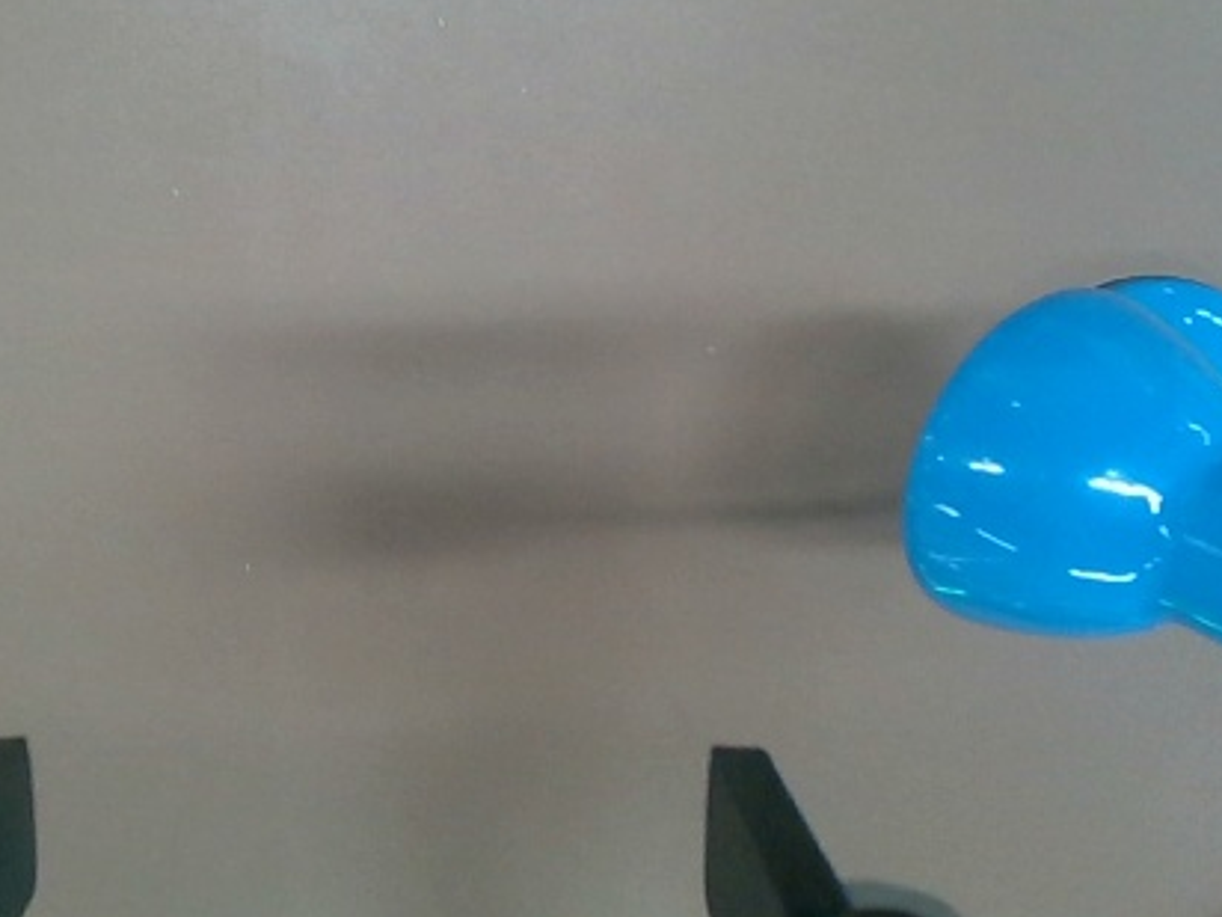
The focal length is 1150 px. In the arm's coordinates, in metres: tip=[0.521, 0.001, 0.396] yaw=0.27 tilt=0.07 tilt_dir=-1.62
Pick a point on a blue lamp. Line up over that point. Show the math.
Blue lamp: at (1113, 482)
Where the gripper would land: (446, 326)
Offset right in the image ≈ 0.192 m
Offset up in the image ≈ -0.007 m
Image right, in the arm's axes = (cos(yaw), sin(yaw)) = (cos(0.27), sin(0.27)) = (0.964, 0.267)
Image up, in the arm's axes = (-sin(yaw), cos(yaw)) = (-0.267, 0.964)
Move = offset right · image right + offset up · image up = 0.192 · (0.964, 0.267) + (-0.007) · (-0.267, 0.964) = (0.187, 0.045) m
New position = tip + move = (0.521, 0.001) + (0.187, 0.045) = (0.708, 0.046) m
Length of the move = √(0.187² + 0.045²) = 0.192 m
Lined up before the move (within 0.02 m)? 0.192 ≥ 0.02, so no
